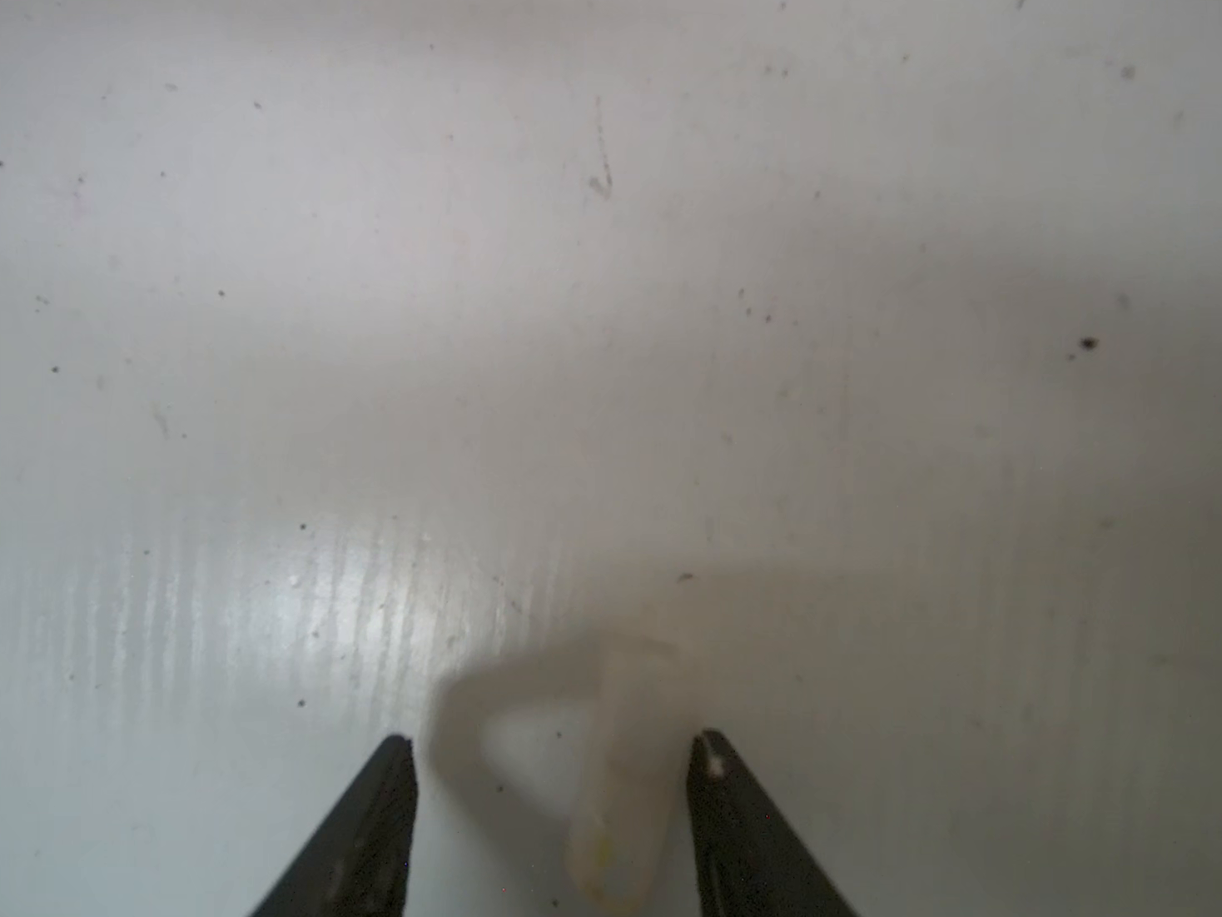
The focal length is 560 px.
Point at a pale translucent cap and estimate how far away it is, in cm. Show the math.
Position in the image: (626, 792)
Opposite edges: (611, 913), (660, 639)
Apparent span = sqrt((660 - 611)^2 + (913 - 639)^2) = 278 px
True span ≈ 4.7 cm
Distance = focal length * true span / apparent span = 560 * 4.7 / 278 = 9.5 cm
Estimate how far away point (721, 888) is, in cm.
8.1
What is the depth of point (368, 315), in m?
0.100
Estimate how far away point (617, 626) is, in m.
0.098
